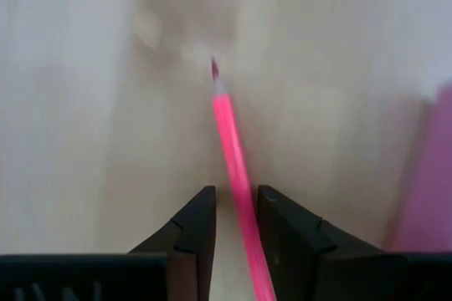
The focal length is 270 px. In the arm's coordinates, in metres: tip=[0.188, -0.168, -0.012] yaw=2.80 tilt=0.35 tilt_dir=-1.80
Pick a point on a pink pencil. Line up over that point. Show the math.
Pink pencil: at (233, 163)
Where the gripper would land: (234, 200)
Error right in the image ≈ 0.000 m
Error up in the image ≈ 0.016 m
Image right, in the arm's axes = (cos(yaw), sin(yaw)) = (cos(2.80), sin(2.80)) = (-0.942, 0.335)
Image up, in the arm's axes = (-sin(yaw), cos(yaw)) = (-0.335, -0.942)
Move = error right × image right + error up × image up = 0.000 × (-0.942, 0.335) + 0.016 × (-0.335, -0.942) = (-0.005, -0.015) m
Target = tip + move = (0.188, -0.168) + (-0.005, -0.015) = (0.183, -0.183) m
Length of the move = √((-0.005)² + (-0.015)²) = 0.016 m
Lined up before the move (within 0.02 m)? 0.016 < 0.02, so yes
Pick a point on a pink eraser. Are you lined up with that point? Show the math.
Pink eraser: at (441, 167)
Where the gripper would land: (234, 200)
Error right in the image ≈ 0.079 m
Error up in the image ≈ 0.014 m
Image right, in the arm's axes = (cos(yaw), sin(yaw)) = (cos(2.80), sin(2.80)) = (-0.942, 0.335)
Image up, in the arm's axes = (-sin(yaw), cos(yaw)) = (-0.335, -0.942)
Move = error right × image right + error up × image up = 0.079 × (-0.942, 0.335) + 0.014 × (-0.335, -0.942) = (-0.079, 0.013) m
Target = tip + move = (0.188, -0.168) + (-0.079, 0.013) = (0.109, -0.155) m
Length of the move = √((-0.079)² + 0.013²) = 0.080 m
Lined up (within 0.02 m)? 0.080 ≥ 0.02, so no
